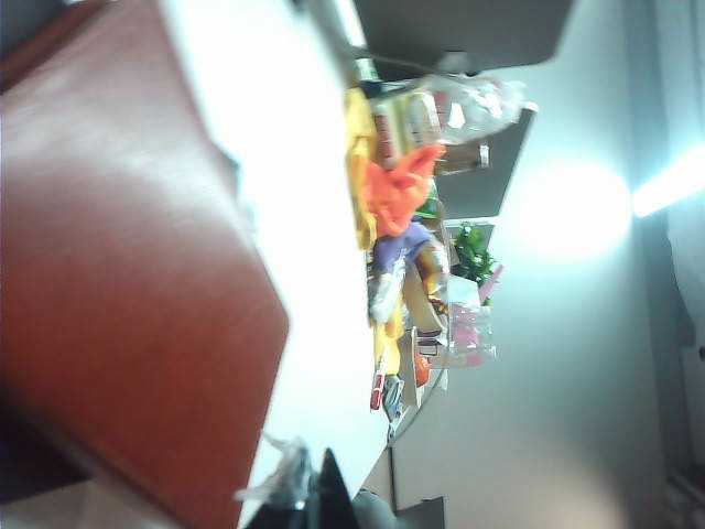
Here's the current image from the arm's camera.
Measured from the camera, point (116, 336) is 17.4 cm away.
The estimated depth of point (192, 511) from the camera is 21.9 cm.
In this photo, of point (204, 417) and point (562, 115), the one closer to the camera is point (204, 417).
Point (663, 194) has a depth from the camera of 441.8 cm.
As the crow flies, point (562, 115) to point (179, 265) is 501.8 cm.
